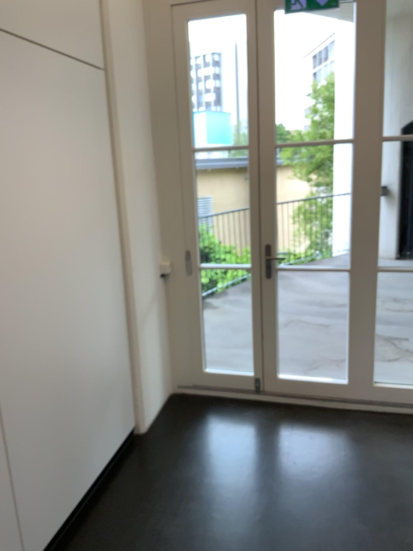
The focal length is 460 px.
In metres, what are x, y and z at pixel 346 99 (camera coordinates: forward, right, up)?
(2.73, 0.83, 1.00)

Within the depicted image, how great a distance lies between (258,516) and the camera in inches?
86.0

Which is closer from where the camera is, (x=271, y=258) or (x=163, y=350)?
(x=271, y=258)

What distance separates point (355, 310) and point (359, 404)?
65 cm

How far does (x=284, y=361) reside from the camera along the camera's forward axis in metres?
3.83

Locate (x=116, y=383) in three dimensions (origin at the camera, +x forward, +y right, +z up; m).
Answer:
(2.65, -0.51, -0.65)

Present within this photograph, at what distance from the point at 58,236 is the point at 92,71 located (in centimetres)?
90

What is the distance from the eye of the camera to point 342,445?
2.70 meters

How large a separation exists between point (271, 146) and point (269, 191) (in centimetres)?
28

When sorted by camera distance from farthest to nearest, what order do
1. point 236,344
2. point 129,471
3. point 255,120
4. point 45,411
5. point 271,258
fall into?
point 236,344 > point 271,258 > point 255,120 > point 129,471 > point 45,411

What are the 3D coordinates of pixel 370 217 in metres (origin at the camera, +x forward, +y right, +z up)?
(2.81, 0.99, 0.31)

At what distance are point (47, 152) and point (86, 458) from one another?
1.48m

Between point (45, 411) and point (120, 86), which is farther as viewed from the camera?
point (120, 86)

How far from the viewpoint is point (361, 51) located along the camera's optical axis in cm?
263

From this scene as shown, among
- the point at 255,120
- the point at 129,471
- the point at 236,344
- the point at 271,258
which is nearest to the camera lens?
the point at 129,471

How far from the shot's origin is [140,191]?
2.89 meters

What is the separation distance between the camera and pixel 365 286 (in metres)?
2.90

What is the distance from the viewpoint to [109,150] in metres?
2.54

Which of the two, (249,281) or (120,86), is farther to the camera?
(249,281)

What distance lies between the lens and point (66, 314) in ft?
6.97

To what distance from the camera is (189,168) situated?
3057 millimetres

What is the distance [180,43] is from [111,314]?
1.72 m

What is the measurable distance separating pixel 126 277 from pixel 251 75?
143 cm
